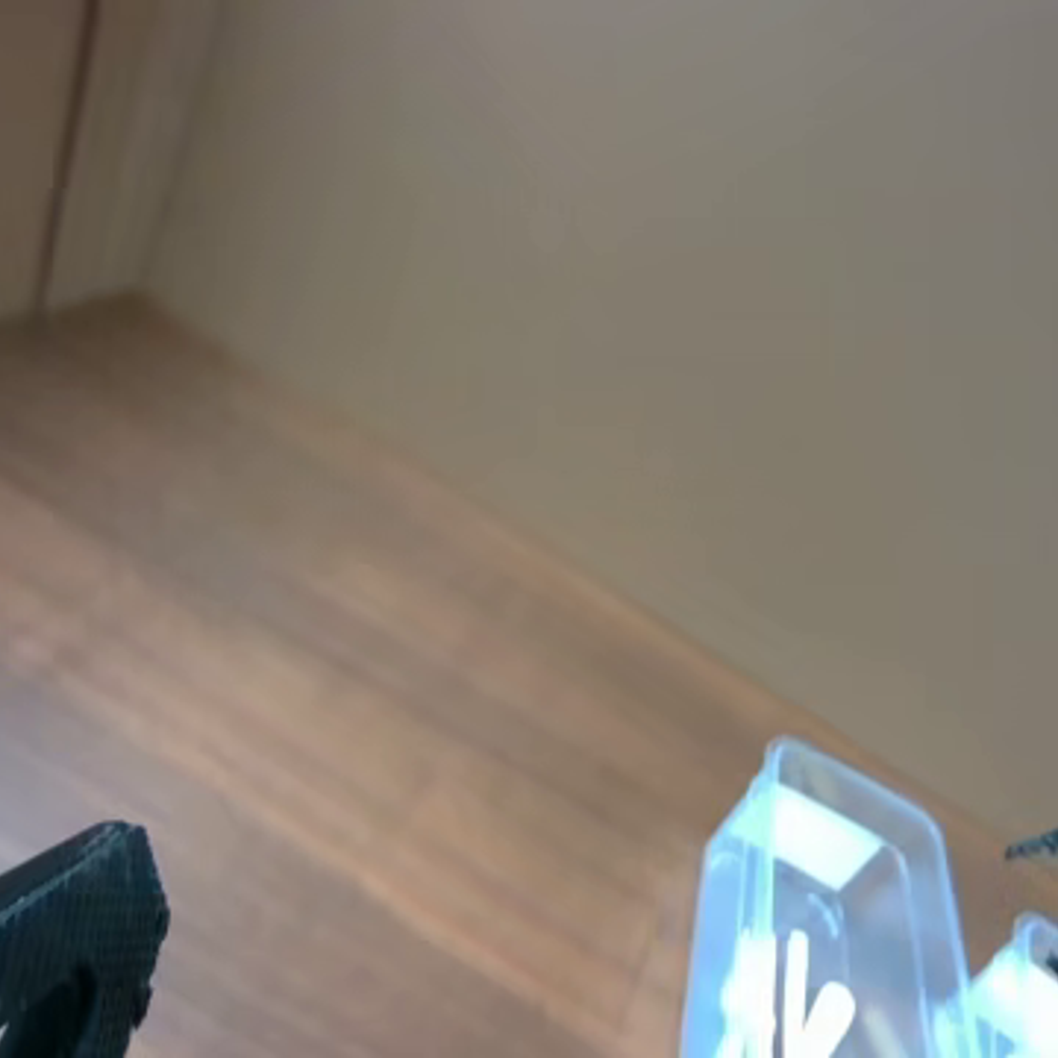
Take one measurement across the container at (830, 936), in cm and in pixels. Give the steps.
Real span: about 15.6 cm
Opposite edges: (697, 899), (953, 899)
Span in pixels = 953 - 697 = 256 px
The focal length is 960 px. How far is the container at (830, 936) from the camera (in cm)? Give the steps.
Depth = focal length * real span / span in pixels = 960 * 15.6 / 256 = 58.5 cm
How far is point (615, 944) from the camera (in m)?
0.56
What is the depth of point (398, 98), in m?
0.70
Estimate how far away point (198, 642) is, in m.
0.58
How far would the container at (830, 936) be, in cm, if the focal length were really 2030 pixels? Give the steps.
Depth = focal length * real span / span in pixels = 2030 * 15.6 / 256 = 123.7 cm
